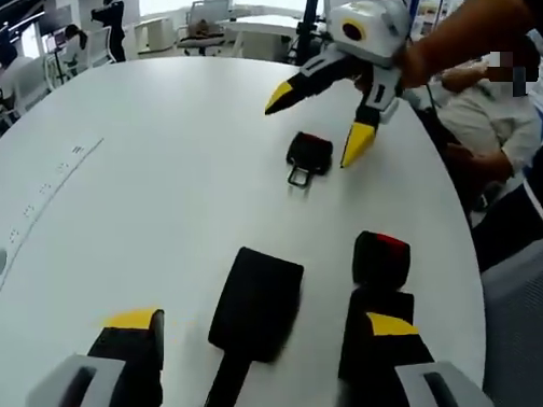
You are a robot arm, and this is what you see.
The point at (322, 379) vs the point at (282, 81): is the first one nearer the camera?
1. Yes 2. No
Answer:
1
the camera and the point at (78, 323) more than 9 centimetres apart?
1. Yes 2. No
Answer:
1
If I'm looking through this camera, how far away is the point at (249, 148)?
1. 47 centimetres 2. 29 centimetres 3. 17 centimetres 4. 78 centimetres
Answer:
2
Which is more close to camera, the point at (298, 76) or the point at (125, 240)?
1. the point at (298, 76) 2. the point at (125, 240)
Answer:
2
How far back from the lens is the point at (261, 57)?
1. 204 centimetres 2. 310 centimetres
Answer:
1
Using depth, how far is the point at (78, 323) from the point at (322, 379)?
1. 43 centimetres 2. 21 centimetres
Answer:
2
